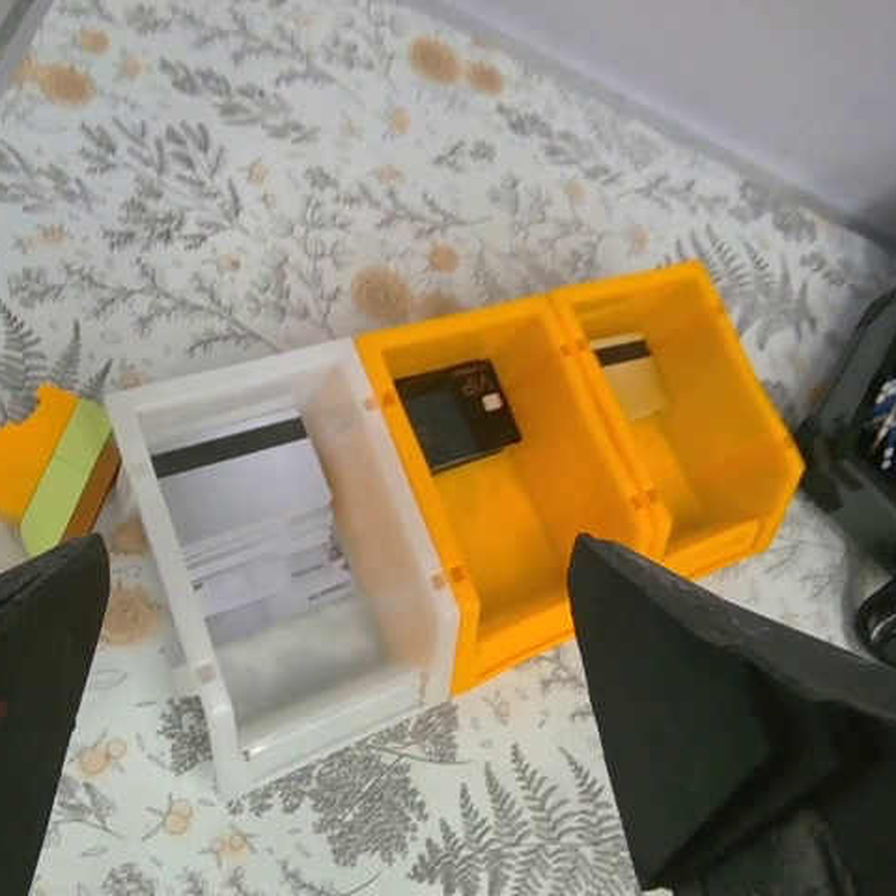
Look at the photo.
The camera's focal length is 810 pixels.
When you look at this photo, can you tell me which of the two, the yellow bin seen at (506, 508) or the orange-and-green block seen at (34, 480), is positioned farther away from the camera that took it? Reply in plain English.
Out of the yellow bin seen at (506, 508) and the orange-and-green block seen at (34, 480), the one further from the camera is the yellow bin.
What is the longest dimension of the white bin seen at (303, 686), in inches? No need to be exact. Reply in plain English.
Along its longest axis, the white bin seen at (303, 686) measures 7 inches.
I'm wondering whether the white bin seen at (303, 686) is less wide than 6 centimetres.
no
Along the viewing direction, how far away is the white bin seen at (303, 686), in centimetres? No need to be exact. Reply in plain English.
The estimated depth of the white bin seen at (303, 686) from the camera is 41 centimetres.
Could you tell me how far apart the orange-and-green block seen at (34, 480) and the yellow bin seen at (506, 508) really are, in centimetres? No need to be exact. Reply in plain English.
The distance from the orange-and-green block seen at (34, 480) to the yellow bin seen at (506, 508) is 26 centimetres.
